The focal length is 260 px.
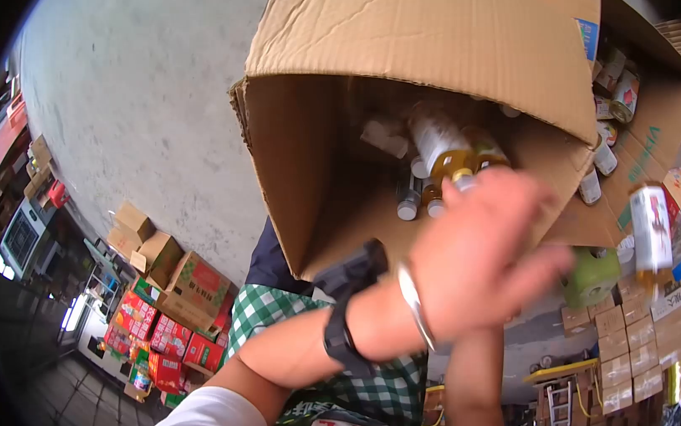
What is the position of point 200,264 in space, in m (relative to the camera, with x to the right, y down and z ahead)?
(-0.902, 0.315, 1.449)

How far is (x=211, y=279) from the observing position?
146.5 centimetres

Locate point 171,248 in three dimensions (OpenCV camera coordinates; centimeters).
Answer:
(-108.1, 21.1, 137.4)

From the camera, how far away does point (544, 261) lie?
107 mm

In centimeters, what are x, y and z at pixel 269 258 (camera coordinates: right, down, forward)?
(-13.3, 8.4, 46.3)

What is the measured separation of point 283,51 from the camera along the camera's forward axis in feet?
0.640

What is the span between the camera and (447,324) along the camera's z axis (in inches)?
4.94

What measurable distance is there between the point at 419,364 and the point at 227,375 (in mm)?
326

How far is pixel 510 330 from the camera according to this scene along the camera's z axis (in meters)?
1.463

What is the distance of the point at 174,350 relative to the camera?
1417 mm

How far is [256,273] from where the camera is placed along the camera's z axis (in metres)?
0.447

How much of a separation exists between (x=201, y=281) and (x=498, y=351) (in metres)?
1.589

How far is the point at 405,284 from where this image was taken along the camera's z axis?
0.465 ft

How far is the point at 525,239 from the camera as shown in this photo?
111 mm
